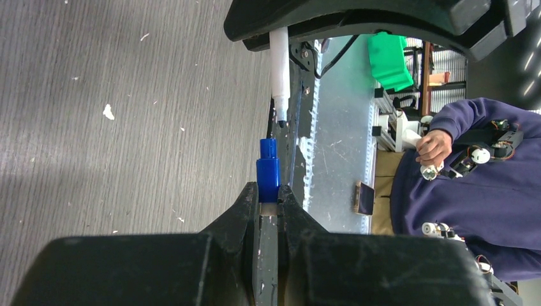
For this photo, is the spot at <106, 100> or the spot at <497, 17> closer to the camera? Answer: spot at <497, 17>
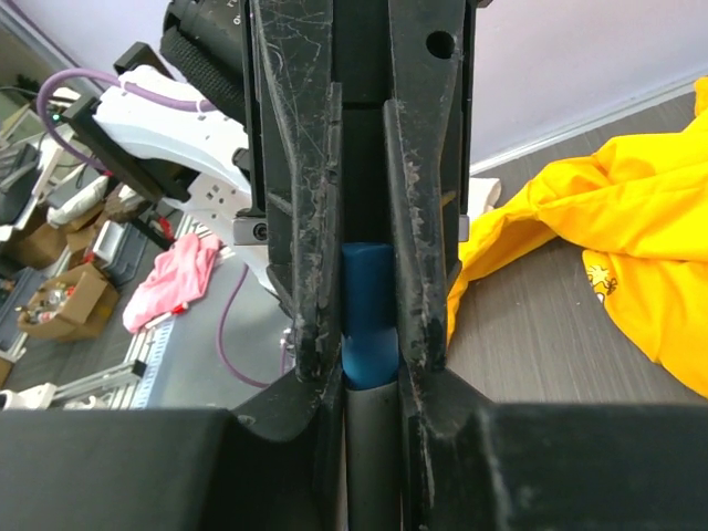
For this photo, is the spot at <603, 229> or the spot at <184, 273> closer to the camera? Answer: spot at <603, 229>
